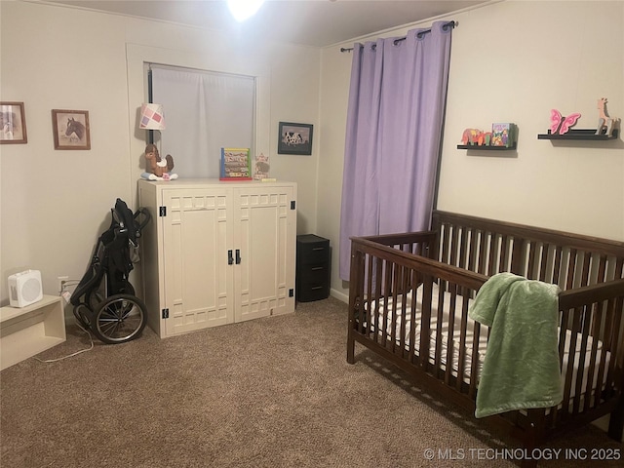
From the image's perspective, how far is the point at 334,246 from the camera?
14.0ft

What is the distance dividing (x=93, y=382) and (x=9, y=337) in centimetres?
71

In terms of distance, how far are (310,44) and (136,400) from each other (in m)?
3.16

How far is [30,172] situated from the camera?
317 cm

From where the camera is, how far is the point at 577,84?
2.38 metres

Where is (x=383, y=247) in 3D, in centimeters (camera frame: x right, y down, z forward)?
(41, 8, 266)

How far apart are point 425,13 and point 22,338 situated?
11.1 ft

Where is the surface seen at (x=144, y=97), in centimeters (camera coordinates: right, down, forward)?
(-126, -103, 349)

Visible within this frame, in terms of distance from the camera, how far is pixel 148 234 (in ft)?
11.0

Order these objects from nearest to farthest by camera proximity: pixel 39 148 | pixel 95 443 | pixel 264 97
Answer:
1. pixel 95 443
2. pixel 39 148
3. pixel 264 97

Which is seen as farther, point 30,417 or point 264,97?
point 264,97

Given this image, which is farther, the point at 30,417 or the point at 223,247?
the point at 223,247

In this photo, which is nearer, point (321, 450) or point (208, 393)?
point (321, 450)

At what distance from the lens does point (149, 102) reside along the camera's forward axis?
11.7 ft

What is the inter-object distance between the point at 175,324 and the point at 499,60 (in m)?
2.75

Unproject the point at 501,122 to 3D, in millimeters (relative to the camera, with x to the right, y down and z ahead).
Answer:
(1140, -671, 2783)

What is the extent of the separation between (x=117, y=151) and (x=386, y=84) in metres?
2.06

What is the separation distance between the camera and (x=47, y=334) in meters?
3.16

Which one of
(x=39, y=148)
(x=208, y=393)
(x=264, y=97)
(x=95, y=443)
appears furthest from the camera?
(x=264, y=97)

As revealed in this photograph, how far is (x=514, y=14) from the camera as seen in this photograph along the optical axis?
2.67 meters

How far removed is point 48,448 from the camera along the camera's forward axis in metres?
2.08

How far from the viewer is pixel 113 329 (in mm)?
3293

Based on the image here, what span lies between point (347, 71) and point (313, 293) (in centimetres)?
195
